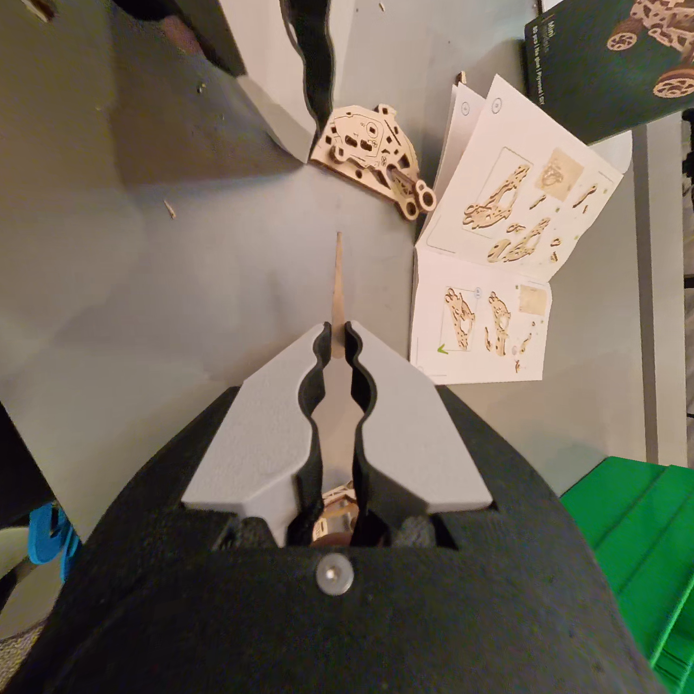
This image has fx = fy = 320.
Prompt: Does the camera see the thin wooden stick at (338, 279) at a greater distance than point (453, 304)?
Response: Nope

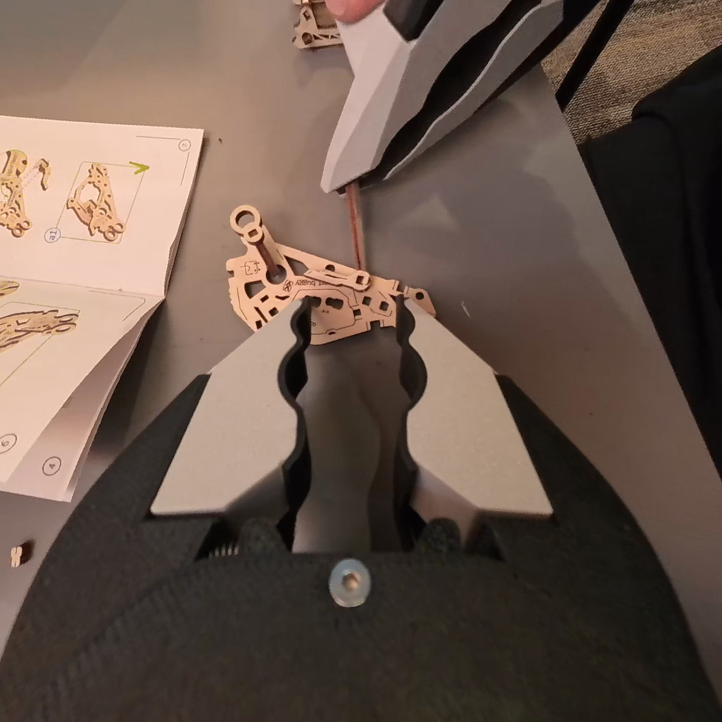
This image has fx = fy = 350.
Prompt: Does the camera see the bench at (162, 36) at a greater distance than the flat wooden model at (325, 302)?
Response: Yep

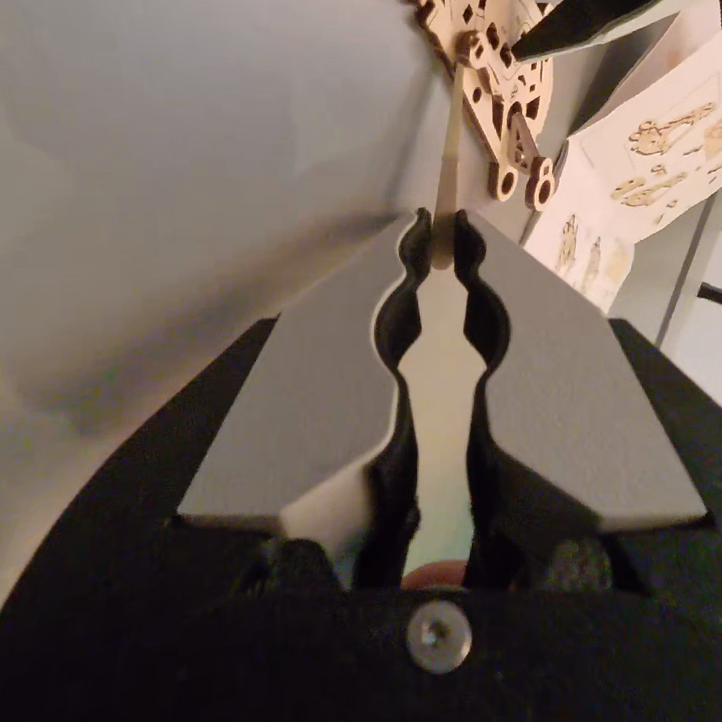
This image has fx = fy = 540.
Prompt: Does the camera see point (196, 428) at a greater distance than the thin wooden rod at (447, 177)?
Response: Nope

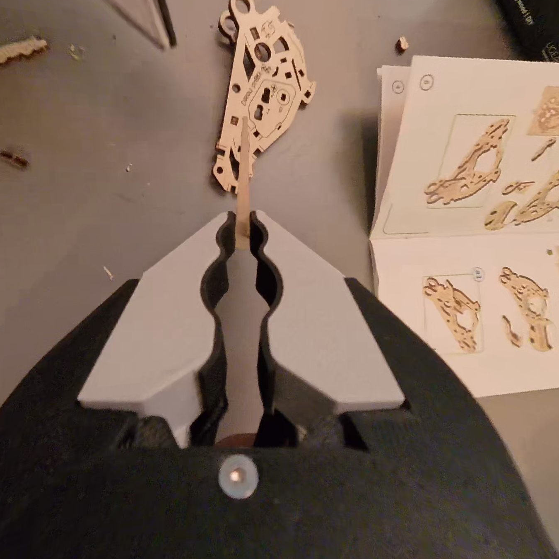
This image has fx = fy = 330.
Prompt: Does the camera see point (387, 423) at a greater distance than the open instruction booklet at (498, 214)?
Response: Nope

